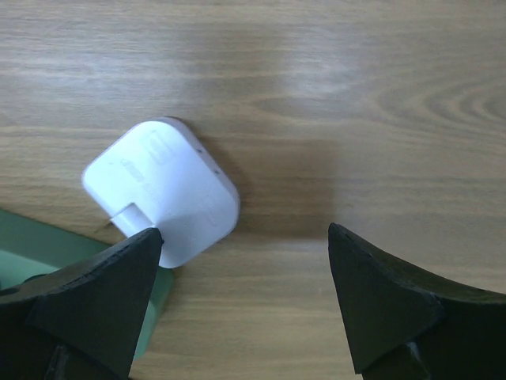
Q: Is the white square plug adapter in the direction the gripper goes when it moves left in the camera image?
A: yes
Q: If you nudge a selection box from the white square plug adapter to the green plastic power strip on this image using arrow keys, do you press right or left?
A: left
